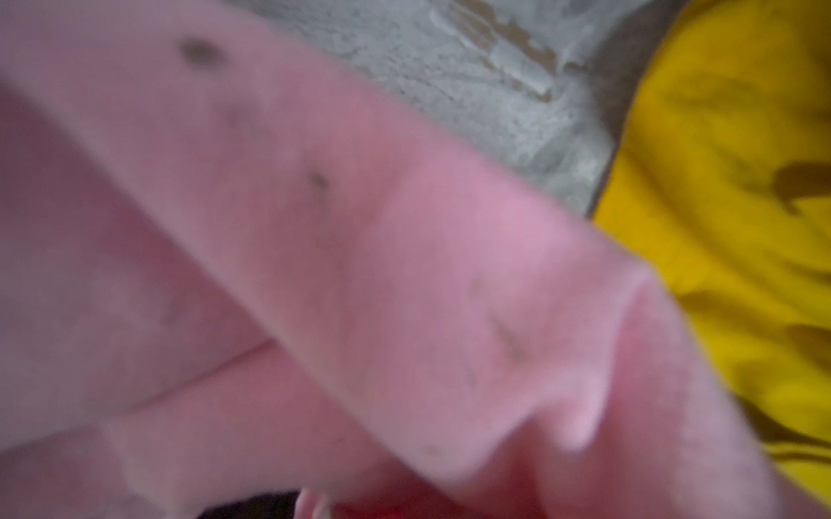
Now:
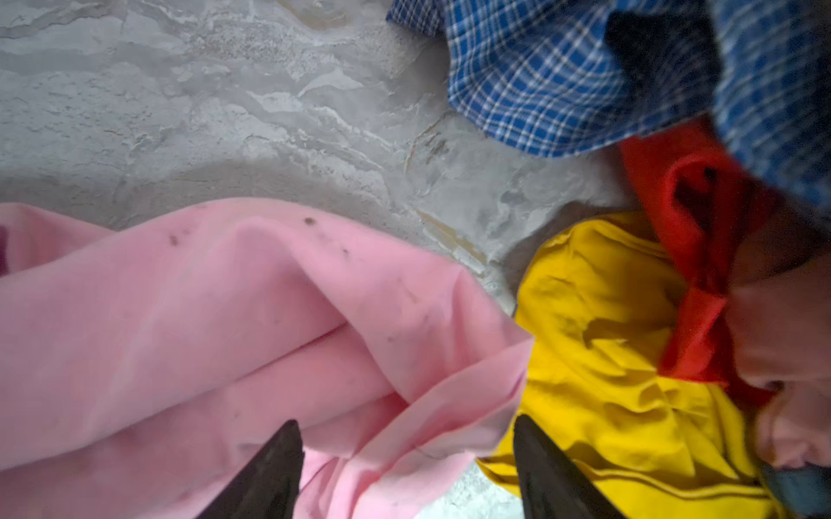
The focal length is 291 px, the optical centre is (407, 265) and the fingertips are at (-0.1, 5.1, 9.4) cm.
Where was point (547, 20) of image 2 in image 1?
out of view
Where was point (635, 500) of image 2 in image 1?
out of view
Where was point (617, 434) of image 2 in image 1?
[819, 382]
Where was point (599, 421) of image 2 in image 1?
[782, 359]
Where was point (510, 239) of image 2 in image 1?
[611, 12]
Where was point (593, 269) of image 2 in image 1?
[806, 50]
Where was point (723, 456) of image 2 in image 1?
out of view
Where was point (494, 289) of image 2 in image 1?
[569, 122]
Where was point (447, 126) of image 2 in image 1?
out of view
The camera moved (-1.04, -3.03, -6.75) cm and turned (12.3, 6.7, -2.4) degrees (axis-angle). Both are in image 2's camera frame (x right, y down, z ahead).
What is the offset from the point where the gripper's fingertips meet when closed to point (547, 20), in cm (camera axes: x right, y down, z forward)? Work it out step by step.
Same point in image 1: out of view, so can't triangulate
Estimated depth: about 9.1 cm
Right of the camera: about 4.4 cm
Down from the camera: about -7.2 cm
From the fingertips = (right, down, depth) - fingertips = (4.4, -7.2, 9.1) - (-0.1, 5.1, 9.4) = (4.5, -12.3, -0.3) cm
Would the fingertips close on that exact spot? no
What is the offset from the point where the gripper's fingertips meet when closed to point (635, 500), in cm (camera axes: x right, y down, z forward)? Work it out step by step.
Same point in image 1: out of view, so can't triangulate
Estimated depth: about 14.1 cm
Right of the camera: about 11.1 cm
Down from the camera: about 10.7 cm
From the fingertips = (right, down, depth) - fingertips = (11.1, 10.7, 14.1) - (-0.1, 5.1, 9.4) = (11.2, 5.6, 4.7) cm
Would the fingertips close on that exact spot? no
